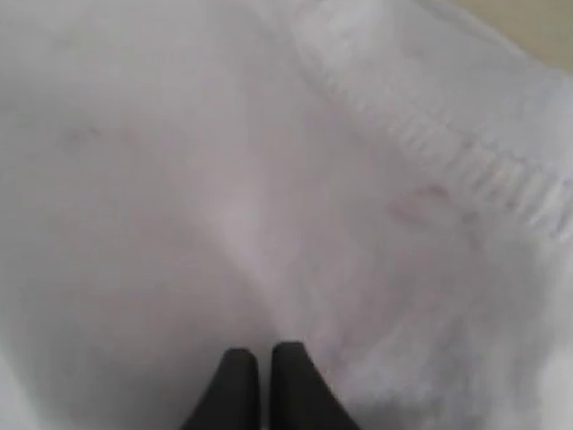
The camera is separated from point 284,387 by 98 millimetres.
From the viewpoint of this photo, point 546,74 is 135 millimetres away.
The camera is separated from point 542,85 by 134 millimetres.
A straight line from point 284,387 to point 522,44 would be 92 millimetres long.
When point 237,390 and point 473,86 are compared by distance to the camera, the closer is point 237,390.
